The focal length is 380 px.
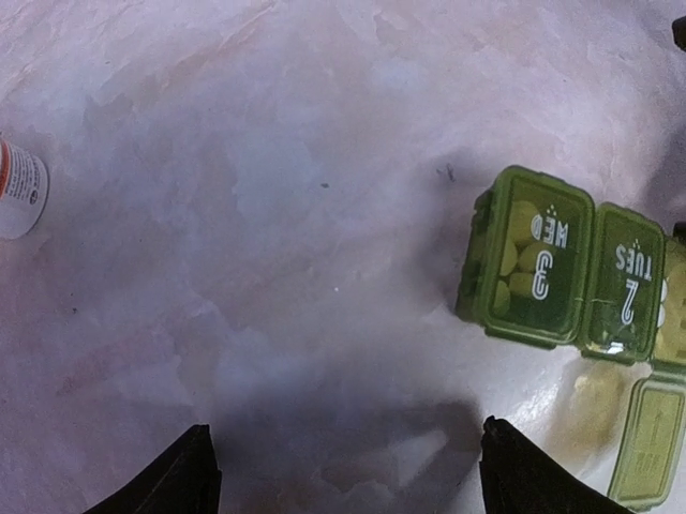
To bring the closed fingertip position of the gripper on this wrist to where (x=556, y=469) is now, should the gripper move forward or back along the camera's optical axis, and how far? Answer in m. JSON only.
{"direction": "back", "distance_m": 0.031}

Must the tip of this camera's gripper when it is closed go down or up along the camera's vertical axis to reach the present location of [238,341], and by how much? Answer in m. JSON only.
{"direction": "up", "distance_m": 0.028}

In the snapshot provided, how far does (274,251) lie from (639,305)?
10.2 cm

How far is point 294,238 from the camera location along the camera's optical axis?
10.5 centimetres

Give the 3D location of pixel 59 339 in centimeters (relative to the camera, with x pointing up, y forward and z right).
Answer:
(-2.7, 9.9, -9.5)

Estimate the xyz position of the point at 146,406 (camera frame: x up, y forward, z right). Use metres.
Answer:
(-0.045, 0.097, -0.060)

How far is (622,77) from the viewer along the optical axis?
0.379 ft

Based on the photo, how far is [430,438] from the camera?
98 millimetres

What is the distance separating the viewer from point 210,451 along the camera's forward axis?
91 millimetres

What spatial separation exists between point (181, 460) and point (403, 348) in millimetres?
65

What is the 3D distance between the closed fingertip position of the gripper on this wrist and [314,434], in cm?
1.0

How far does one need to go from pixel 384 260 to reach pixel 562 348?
0.063m

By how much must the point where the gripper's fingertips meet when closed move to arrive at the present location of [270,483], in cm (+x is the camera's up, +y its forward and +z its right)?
(-1.5, 0.1, -2.3)

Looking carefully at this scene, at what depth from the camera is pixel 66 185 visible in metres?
0.106

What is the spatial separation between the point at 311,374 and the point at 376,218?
0.047 m

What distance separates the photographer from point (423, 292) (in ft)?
0.339

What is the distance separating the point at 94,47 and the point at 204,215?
0.311 ft

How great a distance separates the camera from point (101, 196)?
105 millimetres

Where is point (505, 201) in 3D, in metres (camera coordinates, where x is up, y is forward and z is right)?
(0.013, 0.082, 0.038)

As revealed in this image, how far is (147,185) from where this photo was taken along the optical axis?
0.106 meters

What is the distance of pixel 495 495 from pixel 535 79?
0.133 meters

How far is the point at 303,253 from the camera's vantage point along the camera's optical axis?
10.4cm
